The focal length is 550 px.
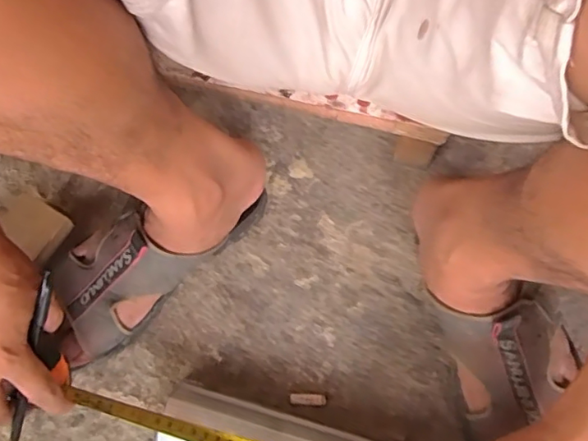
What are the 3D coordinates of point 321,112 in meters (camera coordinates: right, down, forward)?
(0.024, -0.099, 0.503)

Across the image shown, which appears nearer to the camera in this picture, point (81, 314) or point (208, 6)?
point (208, 6)

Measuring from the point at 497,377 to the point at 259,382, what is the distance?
0.198 meters

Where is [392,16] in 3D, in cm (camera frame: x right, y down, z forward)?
(5.7, -11.8, 32.3)

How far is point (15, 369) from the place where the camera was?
366 mm

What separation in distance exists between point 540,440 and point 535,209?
20.5 cm

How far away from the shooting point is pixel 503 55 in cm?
21.7

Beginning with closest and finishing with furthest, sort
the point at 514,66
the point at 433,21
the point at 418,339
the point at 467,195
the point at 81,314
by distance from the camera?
the point at 514,66 < the point at 433,21 < the point at 467,195 < the point at 81,314 < the point at 418,339

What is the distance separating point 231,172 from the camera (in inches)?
17.34

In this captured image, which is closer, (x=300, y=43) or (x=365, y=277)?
(x=300, y=43)

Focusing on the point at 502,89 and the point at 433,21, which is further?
the point at 433,21

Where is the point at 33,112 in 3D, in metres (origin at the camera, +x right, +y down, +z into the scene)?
(-0.097, -0.040, 0.195)

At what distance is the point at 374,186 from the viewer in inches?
23.11

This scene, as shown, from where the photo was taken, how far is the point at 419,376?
50.3cm

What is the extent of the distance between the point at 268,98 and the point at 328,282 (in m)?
0.182

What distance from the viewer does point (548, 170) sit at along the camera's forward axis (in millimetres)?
234

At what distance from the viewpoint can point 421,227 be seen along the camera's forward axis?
50.0 cm

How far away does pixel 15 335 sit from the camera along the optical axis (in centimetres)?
36.5

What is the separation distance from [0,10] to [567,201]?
204 mm

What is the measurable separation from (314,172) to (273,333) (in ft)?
0.588

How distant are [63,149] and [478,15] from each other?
0.646ft

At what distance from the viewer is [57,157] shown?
0.270 metres

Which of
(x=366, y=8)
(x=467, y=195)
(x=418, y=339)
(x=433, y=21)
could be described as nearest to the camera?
(x=433, y=21)
